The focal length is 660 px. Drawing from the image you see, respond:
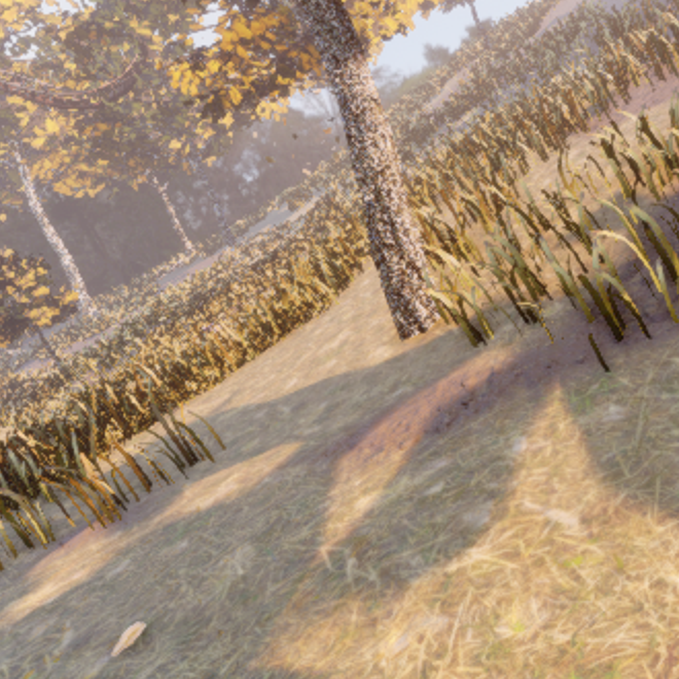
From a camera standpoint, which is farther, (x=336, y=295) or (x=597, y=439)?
(x=336, y=295)

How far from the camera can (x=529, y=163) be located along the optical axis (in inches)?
682

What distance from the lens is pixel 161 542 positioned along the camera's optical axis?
8223 mm

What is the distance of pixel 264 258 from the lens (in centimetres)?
3576

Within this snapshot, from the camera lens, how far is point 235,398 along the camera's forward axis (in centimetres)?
1385

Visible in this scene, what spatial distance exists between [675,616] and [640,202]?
750 centimetres

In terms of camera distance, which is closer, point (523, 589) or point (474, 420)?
point (523, 589)

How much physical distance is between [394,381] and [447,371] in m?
1.08

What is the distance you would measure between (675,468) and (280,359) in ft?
36.4

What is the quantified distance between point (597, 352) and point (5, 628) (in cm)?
711

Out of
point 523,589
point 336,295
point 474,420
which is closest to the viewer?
point 523,589

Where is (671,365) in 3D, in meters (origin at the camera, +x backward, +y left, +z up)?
(-5.48, -2.98, -0.23)

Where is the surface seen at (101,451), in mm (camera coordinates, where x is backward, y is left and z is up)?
(-15034, 4917, -2445)

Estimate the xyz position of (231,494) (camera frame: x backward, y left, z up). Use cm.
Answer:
(-861, 131, -199)

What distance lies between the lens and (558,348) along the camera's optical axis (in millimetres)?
7020

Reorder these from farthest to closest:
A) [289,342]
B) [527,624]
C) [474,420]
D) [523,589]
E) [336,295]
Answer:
1. [336,295]
2. [289,342]
3. [474,420]
4. [523,589]
5. [527,624]

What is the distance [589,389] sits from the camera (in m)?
5.92

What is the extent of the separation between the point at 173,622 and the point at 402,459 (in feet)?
8.33

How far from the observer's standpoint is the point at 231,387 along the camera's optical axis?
592 inches

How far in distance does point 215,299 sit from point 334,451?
22.0 meters

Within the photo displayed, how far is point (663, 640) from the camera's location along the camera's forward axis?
9.95 ft

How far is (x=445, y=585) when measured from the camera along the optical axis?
14.4 feet

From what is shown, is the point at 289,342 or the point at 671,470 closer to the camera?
the point at 671,470
